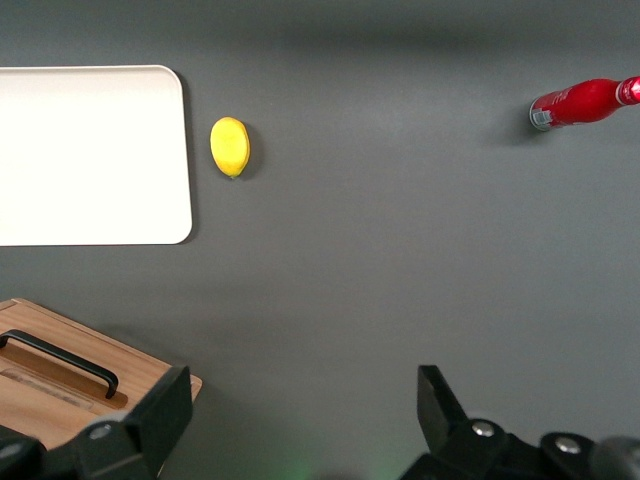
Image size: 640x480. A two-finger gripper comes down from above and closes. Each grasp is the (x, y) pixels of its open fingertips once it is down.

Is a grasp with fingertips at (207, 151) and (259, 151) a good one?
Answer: Yes

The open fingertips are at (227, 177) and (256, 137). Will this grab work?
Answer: Yes

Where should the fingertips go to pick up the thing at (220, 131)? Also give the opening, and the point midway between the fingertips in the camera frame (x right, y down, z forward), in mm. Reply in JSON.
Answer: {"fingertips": [[208, 148], [257, 146]], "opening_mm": 74, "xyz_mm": [-140, -141, 586]}

